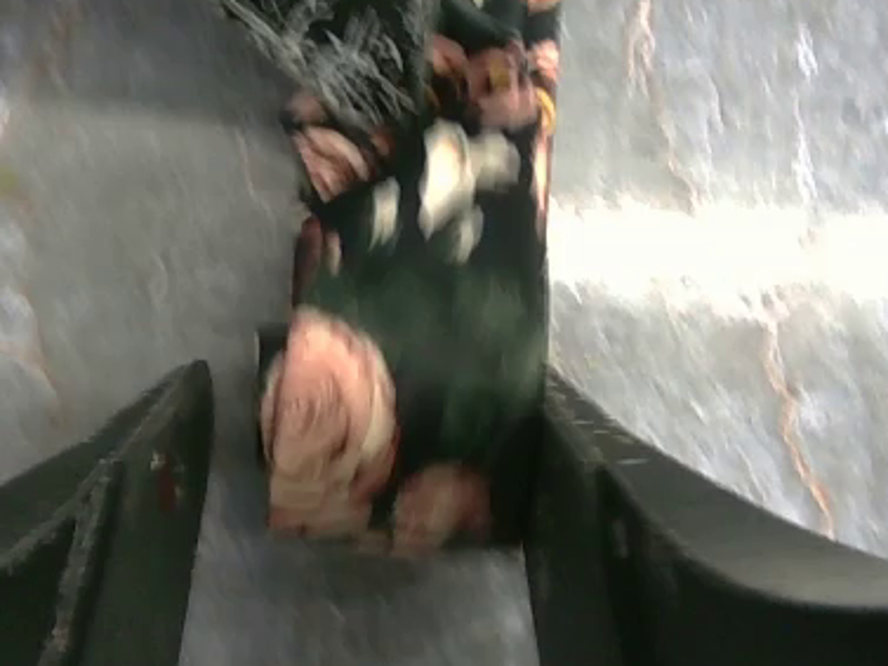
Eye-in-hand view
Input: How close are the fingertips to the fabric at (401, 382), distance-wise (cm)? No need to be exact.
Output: roughly 3 centimeters
